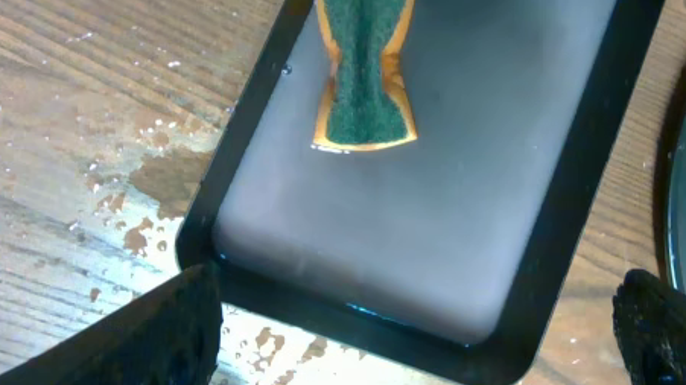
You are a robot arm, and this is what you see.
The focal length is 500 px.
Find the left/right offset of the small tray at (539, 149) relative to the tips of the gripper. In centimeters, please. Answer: Right by 7.3 cm
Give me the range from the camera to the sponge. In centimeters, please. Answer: Approx. 24.7 cm
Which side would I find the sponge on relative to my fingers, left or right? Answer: Left
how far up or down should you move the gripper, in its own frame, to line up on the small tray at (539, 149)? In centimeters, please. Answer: Down by 7.5 cm
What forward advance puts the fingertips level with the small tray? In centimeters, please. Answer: Approx. 18.9 cm
